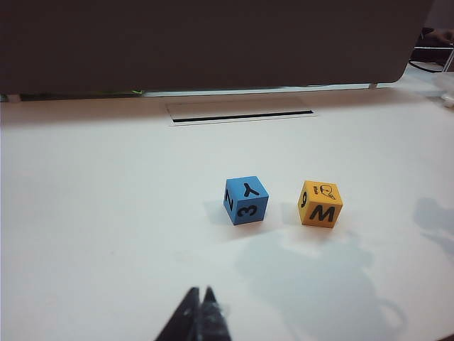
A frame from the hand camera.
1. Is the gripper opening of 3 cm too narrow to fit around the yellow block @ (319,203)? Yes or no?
Yes
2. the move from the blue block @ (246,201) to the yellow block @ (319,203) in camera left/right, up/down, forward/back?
Right: 10.8 cm, down: 0.4 cm, forward: 1.4 cm
